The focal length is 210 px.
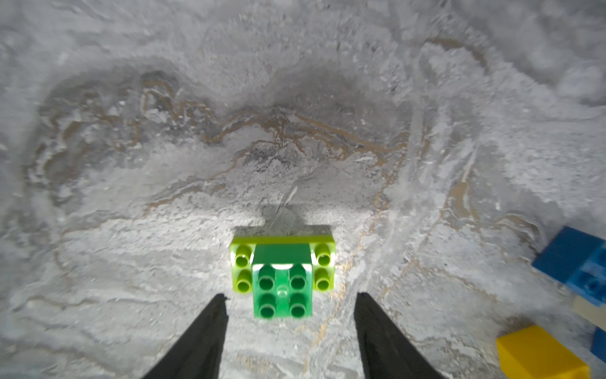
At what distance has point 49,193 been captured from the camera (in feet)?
0.412

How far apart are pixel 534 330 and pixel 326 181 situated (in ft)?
0.620

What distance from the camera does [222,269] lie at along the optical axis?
0.460 feet

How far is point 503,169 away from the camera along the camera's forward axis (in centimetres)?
13.0

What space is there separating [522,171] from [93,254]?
0.273 meters

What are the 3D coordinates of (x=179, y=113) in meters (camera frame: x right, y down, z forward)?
(-0.063, -0.037, 0.117)

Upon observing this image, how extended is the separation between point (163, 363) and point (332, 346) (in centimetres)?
13.4

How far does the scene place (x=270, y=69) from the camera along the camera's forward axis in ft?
0.372

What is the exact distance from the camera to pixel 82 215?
0.424 ft

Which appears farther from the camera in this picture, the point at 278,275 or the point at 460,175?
the point at 460,175

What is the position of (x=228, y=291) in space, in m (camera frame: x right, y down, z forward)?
(-0.044, 0.067, 0.144)

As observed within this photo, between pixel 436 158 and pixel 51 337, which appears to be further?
pixel 51 337

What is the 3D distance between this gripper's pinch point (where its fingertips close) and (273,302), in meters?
0.020

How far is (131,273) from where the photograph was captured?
0.456ft

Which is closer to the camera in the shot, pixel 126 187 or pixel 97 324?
pixel 126 187

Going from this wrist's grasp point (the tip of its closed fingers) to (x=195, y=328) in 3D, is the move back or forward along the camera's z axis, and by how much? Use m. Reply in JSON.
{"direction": "back", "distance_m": 0.023}

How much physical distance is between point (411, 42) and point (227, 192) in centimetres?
12.8

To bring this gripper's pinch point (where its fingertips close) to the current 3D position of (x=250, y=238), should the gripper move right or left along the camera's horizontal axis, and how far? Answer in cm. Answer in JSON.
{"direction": "left", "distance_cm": 2.8}

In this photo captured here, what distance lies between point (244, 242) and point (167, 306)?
7.6cm

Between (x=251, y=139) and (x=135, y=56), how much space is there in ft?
0.231

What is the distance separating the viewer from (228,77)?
11.4 cm

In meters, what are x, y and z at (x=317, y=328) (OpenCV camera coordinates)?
(0.017, 0.096, 0.153)

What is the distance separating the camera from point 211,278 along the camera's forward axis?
0.464 ft

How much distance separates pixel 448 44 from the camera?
113 millimetres

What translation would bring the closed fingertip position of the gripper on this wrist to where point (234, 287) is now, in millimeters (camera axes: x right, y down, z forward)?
(-36, 6, 32)
